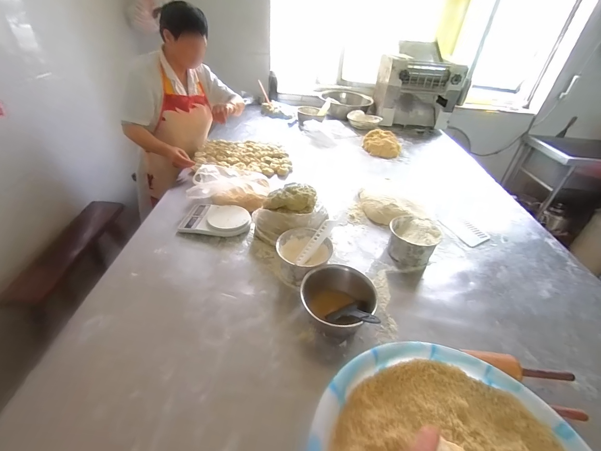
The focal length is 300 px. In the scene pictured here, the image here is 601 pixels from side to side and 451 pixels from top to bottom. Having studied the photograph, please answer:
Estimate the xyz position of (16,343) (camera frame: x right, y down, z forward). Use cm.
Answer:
(-106.2, 43.9, 110.9)

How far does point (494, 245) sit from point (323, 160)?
0.781 metres

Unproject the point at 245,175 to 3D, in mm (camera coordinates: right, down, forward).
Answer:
(-217, -200, 1184)

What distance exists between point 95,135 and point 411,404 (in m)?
1.649

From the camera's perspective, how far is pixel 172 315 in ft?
2.314

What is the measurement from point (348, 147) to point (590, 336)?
116.2cm

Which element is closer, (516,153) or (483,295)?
(483,295)

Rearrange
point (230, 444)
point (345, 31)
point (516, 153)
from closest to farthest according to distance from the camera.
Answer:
point (230, 444)
point (345, 31)
point (516, 153)

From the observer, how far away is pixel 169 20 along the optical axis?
113.8 centimetres

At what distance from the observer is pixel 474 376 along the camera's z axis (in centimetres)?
52.1

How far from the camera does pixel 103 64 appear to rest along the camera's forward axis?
150.3 cm

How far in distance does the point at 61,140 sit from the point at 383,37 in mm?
1998

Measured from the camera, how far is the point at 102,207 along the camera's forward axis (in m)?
1.396

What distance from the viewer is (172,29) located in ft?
3.805

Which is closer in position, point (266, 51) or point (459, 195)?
point (459, 195)

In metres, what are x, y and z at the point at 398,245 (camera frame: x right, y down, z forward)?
(0.292, 0.061, 0.883)

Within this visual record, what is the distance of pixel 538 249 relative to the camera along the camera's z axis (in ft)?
3.253

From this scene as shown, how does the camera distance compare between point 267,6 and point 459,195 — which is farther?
point 267,6

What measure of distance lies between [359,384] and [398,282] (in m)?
0.405

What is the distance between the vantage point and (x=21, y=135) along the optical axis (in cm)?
114.3

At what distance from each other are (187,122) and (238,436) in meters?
1.206

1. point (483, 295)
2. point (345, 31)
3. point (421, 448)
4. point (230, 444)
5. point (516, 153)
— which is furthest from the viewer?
point (516, 153)

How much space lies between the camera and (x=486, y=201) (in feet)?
4.308
